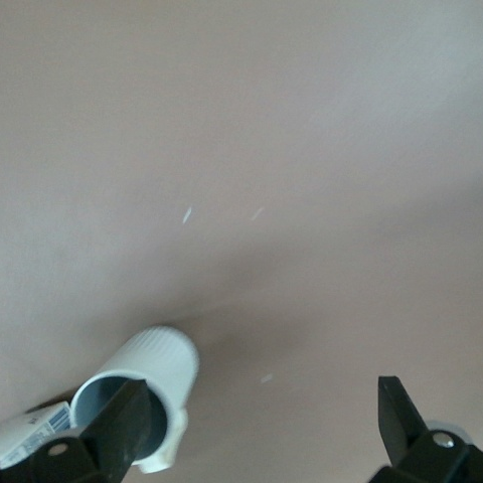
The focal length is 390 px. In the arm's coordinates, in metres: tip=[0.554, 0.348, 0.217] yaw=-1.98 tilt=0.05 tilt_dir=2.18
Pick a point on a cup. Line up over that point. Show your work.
Cup: at (159, 356)
Spot straight below the gripper: (283, 267)
Gap right in the image ~ -0.105 m
Gap up in the image ~ -0.063 m
Image right, in the arm's axes = (cos(yaw), sin(yaw)) = (cos(-1.98), sin(-1.98)) = (-0.398, -0.917)
Image up, in the arm's axes = (-sin(yaw), cos(yaw)) = (0.917, -0.398)
Move = gap right * image right + gap up * image up = -0.105 * (-0.398, -0.917) + (-0.063) * (0.917, -0.398) = (-0.016, 0.121) m
Goal = tip + move = (0.554, 0.348) + (-0.016, 0.121) = (0.538, 0.469) m
Distance to move = sqrt((-0.016)**2 + 0.121**2) = 0.122 m
Lined up to begin with (within 0.02 m)? 0.122 >= 0.02, so no
